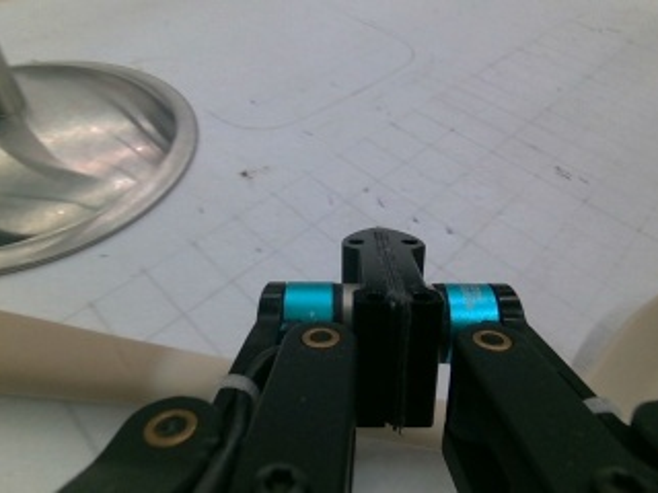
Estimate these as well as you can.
Input: Find the distance between the spot at [272, 235] and the camera. Measure in metres. No need to be exact.
Output: 0.17m
Input: which one closer to camera, the spot at [311, 473] or the spot at [60, 72]?
Output: The spot at [311, 473]
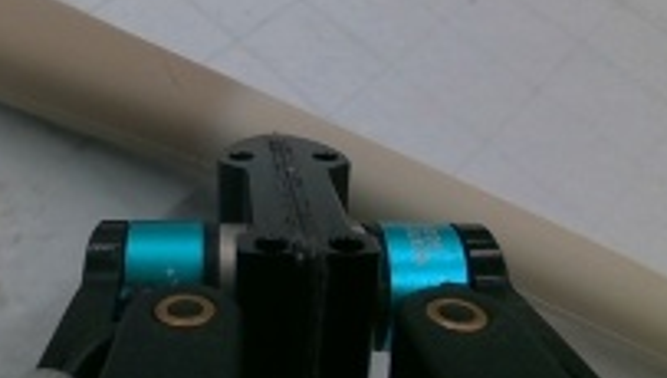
Input: Find the distance between the spot at [73, 363] and the camera. Measure in metres. No need to be exact.
Output: 0.07m
Input: which one closer to camera, the spot at [501, 44] or the spot at [399, 205]?
Output: The spot at [399, 205]
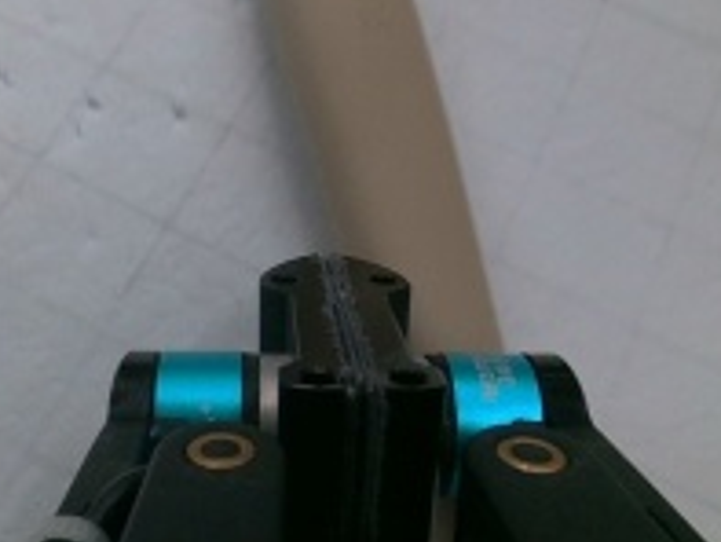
Input: Find the distance between the spot at [49, 492] and the camera. Measure in metres. No need to be exact.
Output: 0.10m
Input: which one closer to camera, the spot at [415, 162] or the spot at [331, 470]?
Output: The spot at [331, 470]
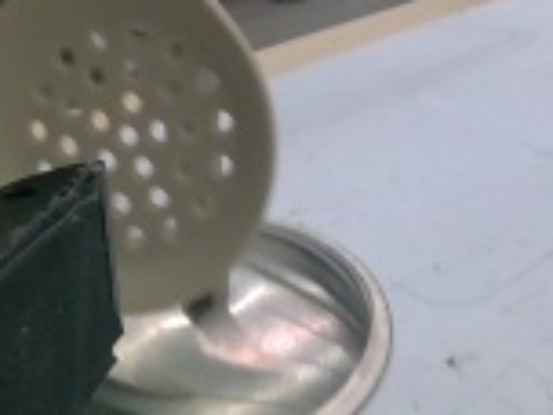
Input: Find the distance between the spot at [56, 325] and the camera. Measure in metres. No need to be exact.
Output: 0.08m
Input: which one closer to camera, the spot at [41, 154] or the spot at [329, 296]?
Output: The spot at [41, 154]
